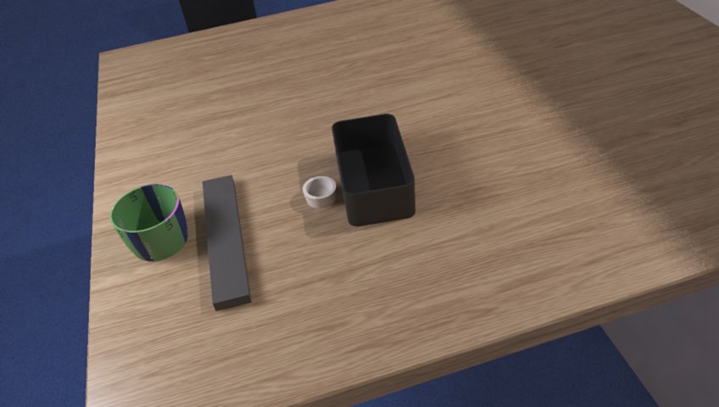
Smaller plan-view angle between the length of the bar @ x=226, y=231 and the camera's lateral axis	76 degrees
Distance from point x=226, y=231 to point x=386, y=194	16.1 cm
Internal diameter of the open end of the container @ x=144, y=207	6.2 cm
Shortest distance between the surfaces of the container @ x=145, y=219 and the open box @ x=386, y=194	15.6 cm
